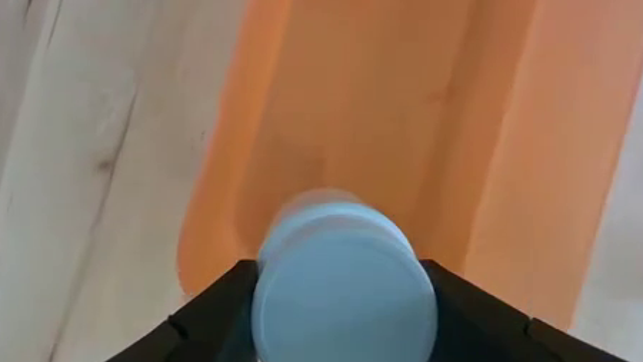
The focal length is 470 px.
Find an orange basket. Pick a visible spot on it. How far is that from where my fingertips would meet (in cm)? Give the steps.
Where the fingertips would meet: pixel (346, 287), depth ≈ 10.9 cm
Orange basket: pixel (436, 73), depth ≈ 21.1 cm
Ahead = object depth - fingertip depth = 21.1 - 10.9 = 10.2 cm
Right of the fingertips ≈ 5.1 cm
Down from the fingertips ≈ -7.9 cm
Straight-line distance = sqrt(ahead^2 + right^2 + down^2) = sqrt(10.2^2 + 5.1^2 + (-7.9)^2) = 13.9 cm
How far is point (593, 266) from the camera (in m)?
0.220
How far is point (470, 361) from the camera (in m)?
0.078
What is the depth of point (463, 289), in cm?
8.9
